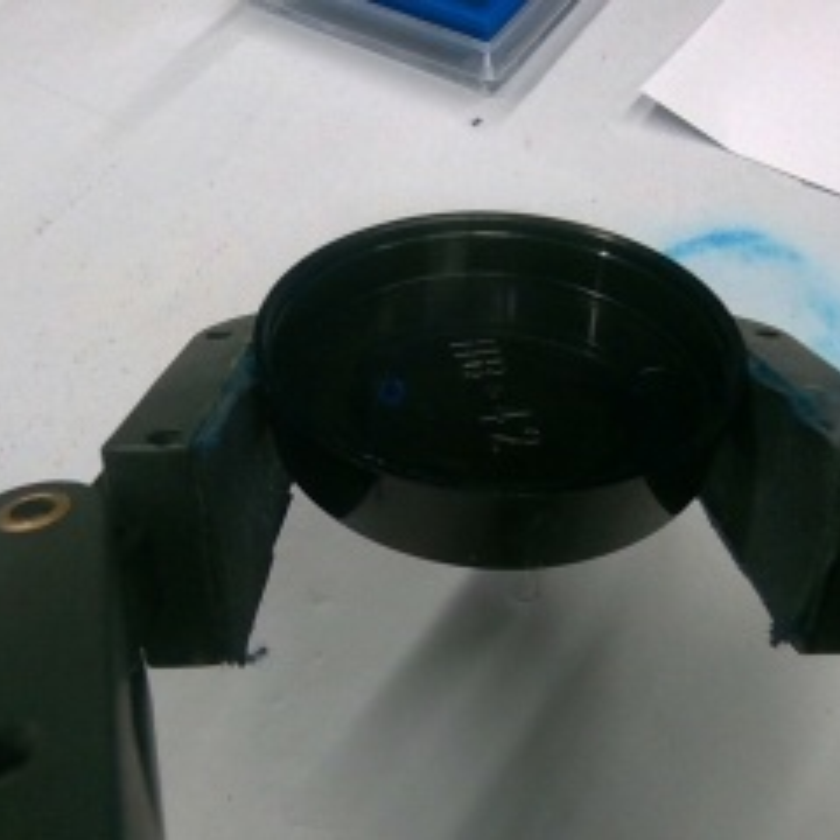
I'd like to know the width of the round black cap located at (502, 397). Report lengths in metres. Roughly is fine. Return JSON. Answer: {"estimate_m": 0.05}
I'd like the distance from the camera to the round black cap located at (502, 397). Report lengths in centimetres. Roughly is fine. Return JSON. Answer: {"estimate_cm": 9}
